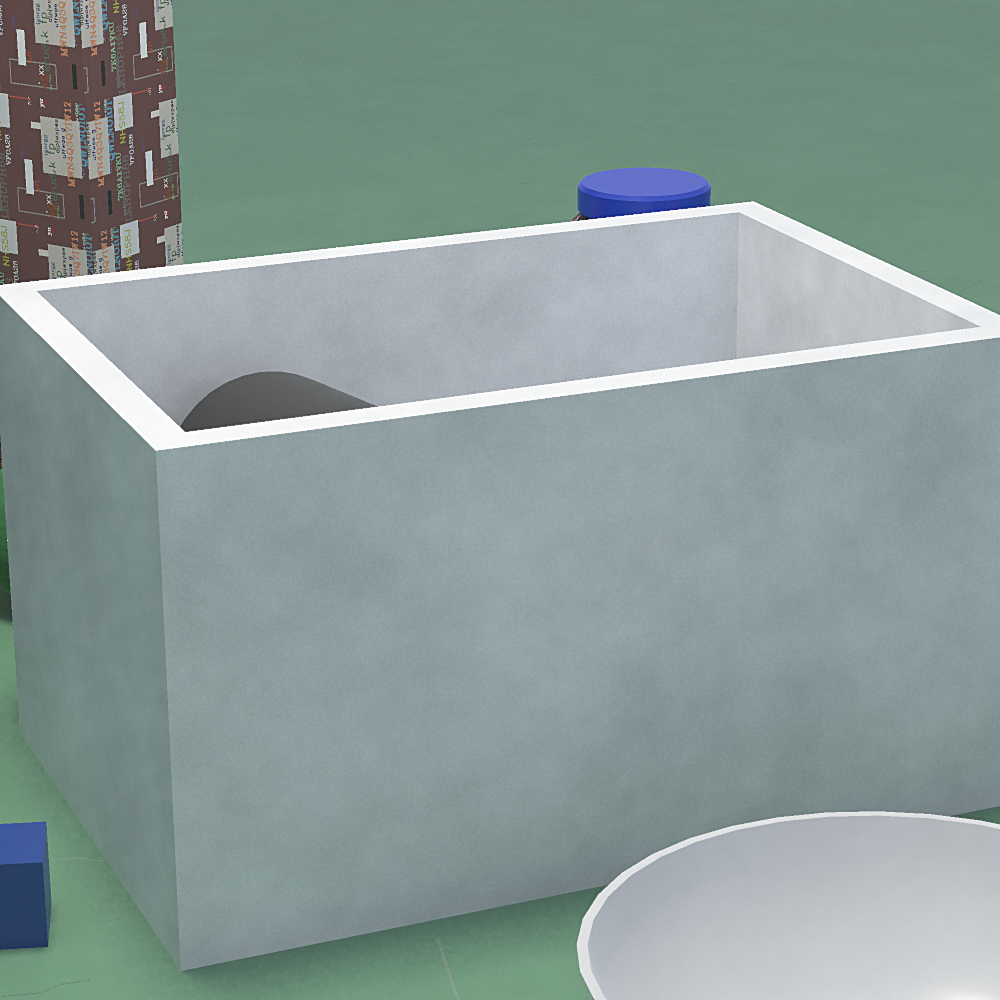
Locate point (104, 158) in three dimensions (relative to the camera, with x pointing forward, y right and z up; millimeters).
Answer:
(1228, -164, 141)

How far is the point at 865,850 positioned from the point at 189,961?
0.211m

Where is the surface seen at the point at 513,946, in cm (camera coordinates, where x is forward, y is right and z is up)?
(93.5, 0.4, -14.0)

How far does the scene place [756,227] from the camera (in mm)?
1121

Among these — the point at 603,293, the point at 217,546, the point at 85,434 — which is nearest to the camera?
the point at 217,546

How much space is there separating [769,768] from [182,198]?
38.84 inches

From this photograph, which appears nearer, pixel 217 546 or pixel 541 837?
pixel 217 546

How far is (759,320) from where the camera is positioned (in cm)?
112.9

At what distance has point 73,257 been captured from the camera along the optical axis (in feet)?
4.068

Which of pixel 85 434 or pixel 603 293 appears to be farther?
pixel 603 293

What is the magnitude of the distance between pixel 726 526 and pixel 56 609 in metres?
0.234

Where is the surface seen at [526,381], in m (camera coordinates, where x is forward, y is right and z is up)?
(1.119, 0.010, 0.045)

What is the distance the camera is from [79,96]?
121.3cm

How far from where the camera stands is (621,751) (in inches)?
37.82

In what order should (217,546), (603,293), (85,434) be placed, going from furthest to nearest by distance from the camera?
(603,293) → (85,434) → (217,546)

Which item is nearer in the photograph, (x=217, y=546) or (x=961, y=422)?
(x=217, y=546)

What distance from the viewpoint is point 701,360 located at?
3.760 feet

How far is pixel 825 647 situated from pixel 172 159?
1.393ft

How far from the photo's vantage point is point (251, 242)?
5.834 feet

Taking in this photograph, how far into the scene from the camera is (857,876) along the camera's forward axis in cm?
89.7

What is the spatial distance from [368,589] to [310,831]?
80mm

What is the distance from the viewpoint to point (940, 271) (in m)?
1.703

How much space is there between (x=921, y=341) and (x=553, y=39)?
4.805 feet
